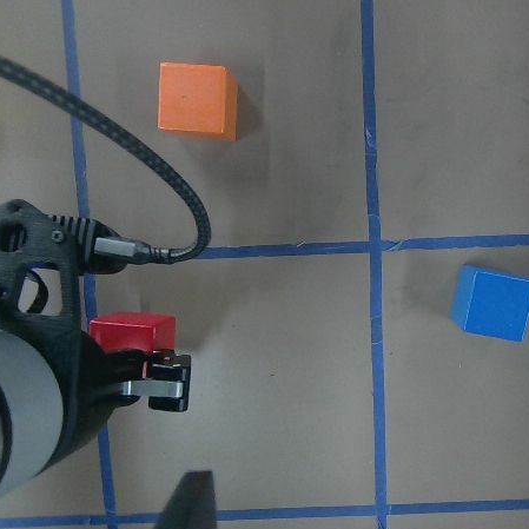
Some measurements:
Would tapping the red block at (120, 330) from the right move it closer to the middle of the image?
no

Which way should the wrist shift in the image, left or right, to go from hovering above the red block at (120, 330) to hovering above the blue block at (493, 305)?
right

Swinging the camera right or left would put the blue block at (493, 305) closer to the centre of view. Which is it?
right

